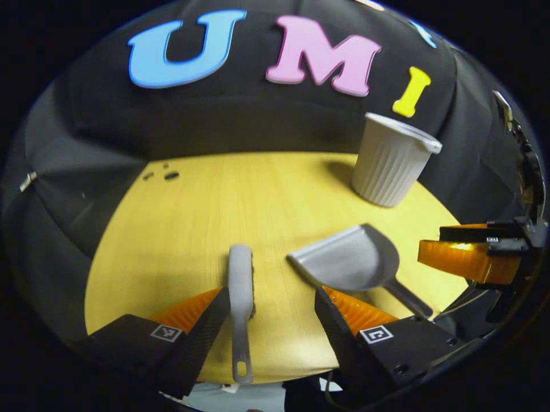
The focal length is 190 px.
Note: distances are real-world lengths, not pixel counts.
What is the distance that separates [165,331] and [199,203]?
42.7 centimetres

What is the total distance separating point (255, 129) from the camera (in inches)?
23.29

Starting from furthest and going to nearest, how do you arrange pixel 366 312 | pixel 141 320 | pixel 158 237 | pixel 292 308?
1. pixel 158 237
2. pixel 292 308
3. pixel 366 312
4. pixel 141 320

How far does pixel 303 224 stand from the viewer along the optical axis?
421 millimetres

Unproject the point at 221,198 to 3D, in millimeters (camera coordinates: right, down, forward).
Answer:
(-144, -22, 479)

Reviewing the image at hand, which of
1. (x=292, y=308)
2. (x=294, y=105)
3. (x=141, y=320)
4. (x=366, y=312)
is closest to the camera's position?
(x=141, y=320)

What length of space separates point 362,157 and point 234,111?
430 millimetres

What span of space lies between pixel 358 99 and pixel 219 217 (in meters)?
0.631

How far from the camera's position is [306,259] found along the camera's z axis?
1.114ft

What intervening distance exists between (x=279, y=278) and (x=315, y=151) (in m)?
0.649

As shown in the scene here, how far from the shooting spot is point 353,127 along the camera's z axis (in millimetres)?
628

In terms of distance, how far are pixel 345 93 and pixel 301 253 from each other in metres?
0.581

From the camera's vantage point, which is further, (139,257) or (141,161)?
(141,161)

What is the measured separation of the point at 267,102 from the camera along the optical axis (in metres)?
0.498

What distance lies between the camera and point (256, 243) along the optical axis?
36.7cm

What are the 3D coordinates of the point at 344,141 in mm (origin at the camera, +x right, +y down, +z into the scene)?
(302, -319, 712)

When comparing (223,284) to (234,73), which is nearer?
(223,284)

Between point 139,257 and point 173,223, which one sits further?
point 173,223

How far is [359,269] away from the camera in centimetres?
31.4

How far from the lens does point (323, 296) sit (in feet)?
0.422

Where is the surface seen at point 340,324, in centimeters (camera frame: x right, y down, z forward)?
(4.0, 8.2, 8.4)

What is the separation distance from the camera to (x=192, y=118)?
1.618 feet

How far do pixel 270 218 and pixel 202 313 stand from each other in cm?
33.7
